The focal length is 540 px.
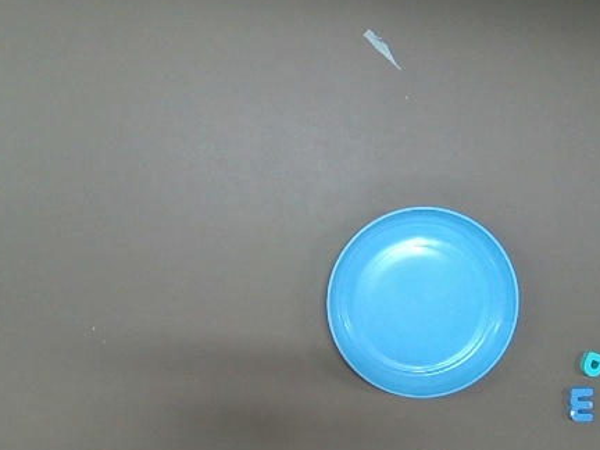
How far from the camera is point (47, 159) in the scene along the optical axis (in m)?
0.575

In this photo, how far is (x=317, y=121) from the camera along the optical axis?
0.576 m

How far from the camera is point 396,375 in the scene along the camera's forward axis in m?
0.554

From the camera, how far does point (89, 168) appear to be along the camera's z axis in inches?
22.63

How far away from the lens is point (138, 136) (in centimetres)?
57.6

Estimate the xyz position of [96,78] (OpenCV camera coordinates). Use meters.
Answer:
(-0.215, -0.154, 0.577)

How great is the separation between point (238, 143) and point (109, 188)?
0.145 metres

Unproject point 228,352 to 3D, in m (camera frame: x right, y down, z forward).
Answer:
(-0.077, 0.137, 0.569)

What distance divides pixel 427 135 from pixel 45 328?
45.7 centimetres

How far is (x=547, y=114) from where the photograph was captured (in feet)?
1.891

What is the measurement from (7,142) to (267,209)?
285 millimetres

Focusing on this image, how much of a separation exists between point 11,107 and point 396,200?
0.420 meters

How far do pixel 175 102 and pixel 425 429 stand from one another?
44.0 cm

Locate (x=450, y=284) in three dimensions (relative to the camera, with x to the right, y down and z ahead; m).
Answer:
(0.157, 0.062, 0.560)

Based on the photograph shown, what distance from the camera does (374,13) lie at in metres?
0.580

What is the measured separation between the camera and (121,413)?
0.567 metres

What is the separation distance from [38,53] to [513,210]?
0.529m

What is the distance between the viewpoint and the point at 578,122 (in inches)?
22.68
